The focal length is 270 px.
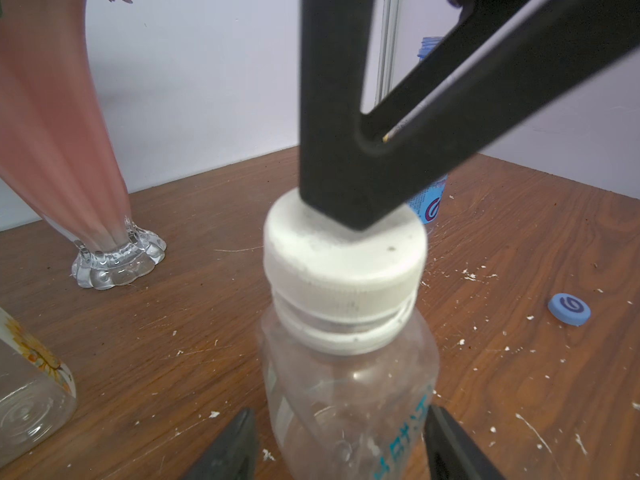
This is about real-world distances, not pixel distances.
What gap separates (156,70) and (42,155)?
290 millimetres

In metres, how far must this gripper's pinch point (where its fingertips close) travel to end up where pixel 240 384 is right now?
0.142

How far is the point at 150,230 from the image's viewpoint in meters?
0.381

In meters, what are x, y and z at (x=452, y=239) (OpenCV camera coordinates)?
(0.177, 0.000, 0.350)

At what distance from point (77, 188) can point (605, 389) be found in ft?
1.534

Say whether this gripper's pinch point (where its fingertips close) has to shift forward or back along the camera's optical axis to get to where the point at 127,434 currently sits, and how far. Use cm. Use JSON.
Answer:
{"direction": "forward", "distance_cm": 9.2}

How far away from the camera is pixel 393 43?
0.674 metres

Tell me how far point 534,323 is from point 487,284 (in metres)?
0.055

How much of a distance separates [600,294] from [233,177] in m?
0.541

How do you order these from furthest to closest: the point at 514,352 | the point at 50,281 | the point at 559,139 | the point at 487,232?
the point at 559,139, the point at 487,232, the point at 50,281, the point at 514,352

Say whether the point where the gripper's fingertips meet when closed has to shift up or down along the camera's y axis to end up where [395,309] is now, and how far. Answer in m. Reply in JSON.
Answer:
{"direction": "up", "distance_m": 0.042}

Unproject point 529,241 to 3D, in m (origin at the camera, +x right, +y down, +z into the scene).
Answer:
(0.280, 0.002, 0.344)

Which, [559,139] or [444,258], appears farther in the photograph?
[559,139]

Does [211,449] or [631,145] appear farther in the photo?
[631,145]

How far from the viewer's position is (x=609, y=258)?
0.314 m

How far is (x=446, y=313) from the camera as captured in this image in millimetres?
254

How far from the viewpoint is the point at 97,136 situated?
0.820 feet

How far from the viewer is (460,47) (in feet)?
0.320

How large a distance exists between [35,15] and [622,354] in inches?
19.78

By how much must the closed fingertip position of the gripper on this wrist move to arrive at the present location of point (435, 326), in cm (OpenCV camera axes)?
(10.2, 1.9, 15.1)

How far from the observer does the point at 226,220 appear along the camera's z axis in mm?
394

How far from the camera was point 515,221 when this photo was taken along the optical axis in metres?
0.384

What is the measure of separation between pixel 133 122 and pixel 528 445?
60.6cm

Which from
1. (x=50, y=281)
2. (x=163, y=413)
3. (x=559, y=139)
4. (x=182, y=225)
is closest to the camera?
(x=163, y=413)

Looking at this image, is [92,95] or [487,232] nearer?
[92,95]

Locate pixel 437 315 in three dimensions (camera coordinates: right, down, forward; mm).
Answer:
(115, 70, 252)

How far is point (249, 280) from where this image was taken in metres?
0.297
